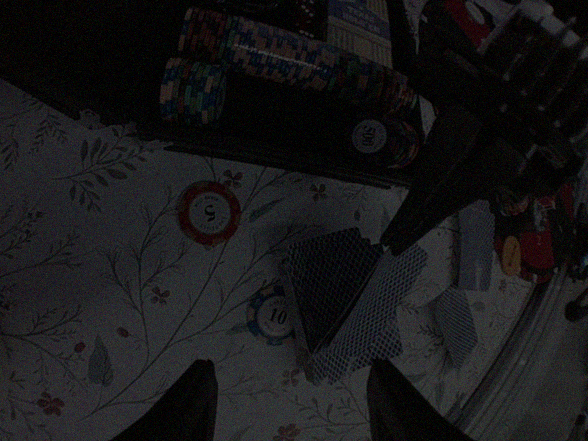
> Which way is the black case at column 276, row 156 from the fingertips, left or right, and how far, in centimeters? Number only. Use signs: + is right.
-1.0
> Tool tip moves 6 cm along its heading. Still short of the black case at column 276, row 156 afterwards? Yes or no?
yes
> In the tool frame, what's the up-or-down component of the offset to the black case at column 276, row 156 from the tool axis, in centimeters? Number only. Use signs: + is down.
-4.1
